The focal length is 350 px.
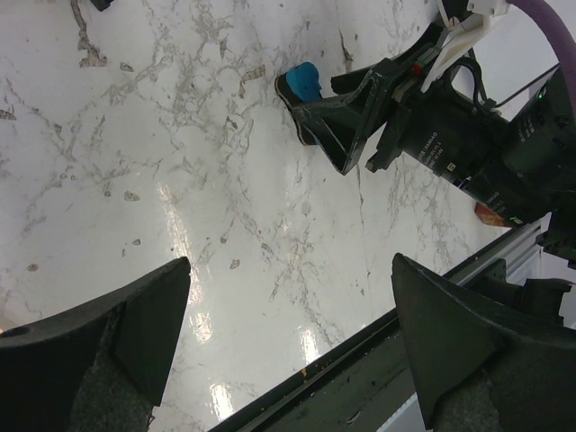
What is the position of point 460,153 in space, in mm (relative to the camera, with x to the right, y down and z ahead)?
(115, -44, 242)

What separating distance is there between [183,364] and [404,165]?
0.342 m

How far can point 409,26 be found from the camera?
0.435m

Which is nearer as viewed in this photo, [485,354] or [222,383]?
[485,354]

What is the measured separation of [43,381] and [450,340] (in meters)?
0.092

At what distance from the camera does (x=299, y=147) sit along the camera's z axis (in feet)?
1.132

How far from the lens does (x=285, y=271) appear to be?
0.349 m

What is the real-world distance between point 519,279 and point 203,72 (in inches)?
29.62

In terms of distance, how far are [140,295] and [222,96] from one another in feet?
0.741

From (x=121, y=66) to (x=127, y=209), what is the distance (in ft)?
0.328

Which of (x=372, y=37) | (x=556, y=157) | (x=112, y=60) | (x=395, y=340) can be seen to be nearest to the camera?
(x=556, y=157)

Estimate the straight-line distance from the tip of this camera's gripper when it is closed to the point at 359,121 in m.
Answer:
0.150

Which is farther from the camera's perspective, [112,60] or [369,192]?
[369,192]

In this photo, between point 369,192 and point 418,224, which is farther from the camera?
point 418,224

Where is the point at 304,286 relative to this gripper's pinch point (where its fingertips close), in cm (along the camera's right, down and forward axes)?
(1.3, 5.3, 21.7)

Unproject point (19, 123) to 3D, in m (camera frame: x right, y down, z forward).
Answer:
(-0.166, -0.057, 0.211)

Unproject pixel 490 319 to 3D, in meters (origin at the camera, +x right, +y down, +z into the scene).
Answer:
(0.045, 0.023, 0.080)

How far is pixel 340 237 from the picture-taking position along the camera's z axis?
1.287 ft

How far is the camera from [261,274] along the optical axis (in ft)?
1.086

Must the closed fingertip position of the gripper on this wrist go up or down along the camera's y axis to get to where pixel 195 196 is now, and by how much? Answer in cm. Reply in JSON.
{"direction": "up", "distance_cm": 3.5}

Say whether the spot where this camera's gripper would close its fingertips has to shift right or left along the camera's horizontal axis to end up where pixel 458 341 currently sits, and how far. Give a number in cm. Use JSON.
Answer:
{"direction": "right", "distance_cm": 4.3}

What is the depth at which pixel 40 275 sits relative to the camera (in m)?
0.225

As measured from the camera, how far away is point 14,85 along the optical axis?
0.685 ft

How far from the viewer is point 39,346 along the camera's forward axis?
0.062 m

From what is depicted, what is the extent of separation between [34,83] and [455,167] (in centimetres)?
28.0

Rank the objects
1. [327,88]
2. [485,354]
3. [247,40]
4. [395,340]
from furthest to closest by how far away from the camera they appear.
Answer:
[395,340]
[327,88]
[247,40]
[485,354]

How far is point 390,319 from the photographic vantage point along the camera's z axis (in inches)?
18.33
